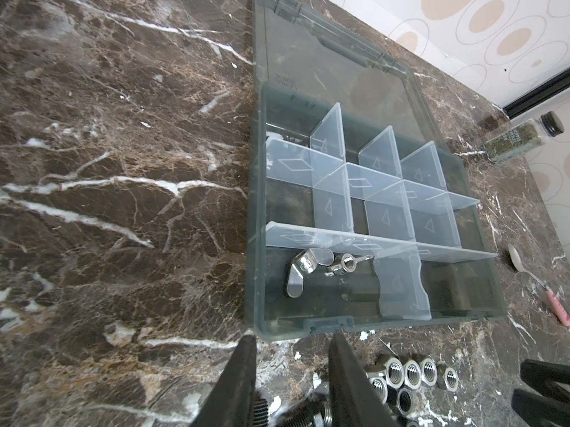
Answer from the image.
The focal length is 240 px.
- point <216, 200> camera range (mm): 212
- depth reading for point <459, 271> (mm): 310
- farther from lens, point <373, 217> or point <419, 128>: point <419, 128>
- point <144, 175> distance from point <417, 396> (mm): 319
- depth separation point <144, 175> to point <417, 396> (mm): 45
- point <344, 128> depth estimate (mm): 273
- line length point <373, 217> to point <459, 271> (mm): 151
